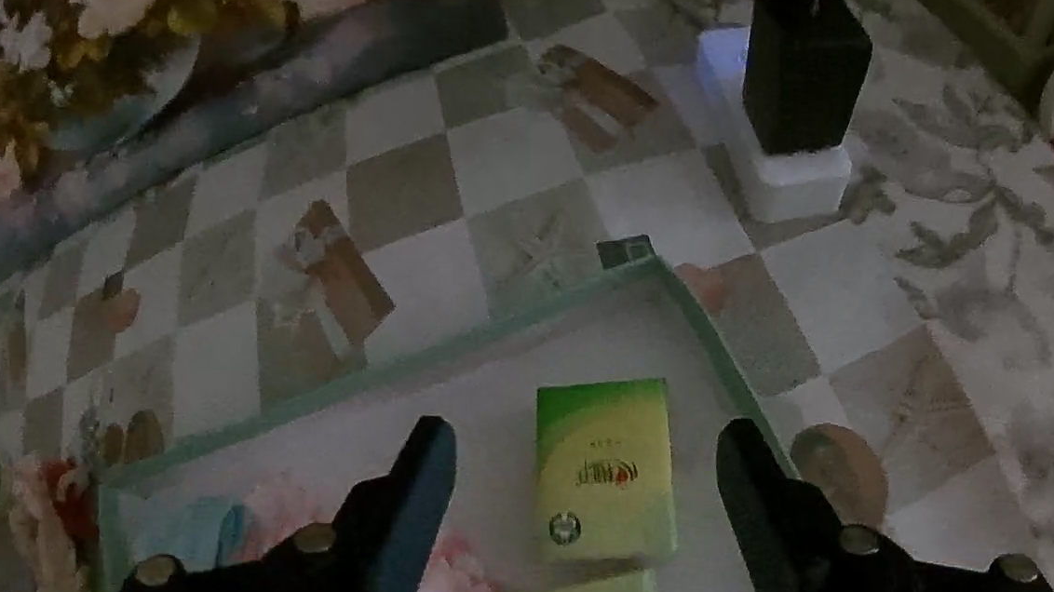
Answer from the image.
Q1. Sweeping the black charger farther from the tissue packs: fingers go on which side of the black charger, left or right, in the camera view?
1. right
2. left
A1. 2.

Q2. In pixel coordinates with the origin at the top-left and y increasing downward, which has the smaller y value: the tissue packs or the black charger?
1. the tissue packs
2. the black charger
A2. 2.

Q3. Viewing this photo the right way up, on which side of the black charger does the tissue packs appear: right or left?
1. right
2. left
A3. 2.

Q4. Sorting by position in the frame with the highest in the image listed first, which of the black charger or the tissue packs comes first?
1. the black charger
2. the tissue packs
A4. 1.

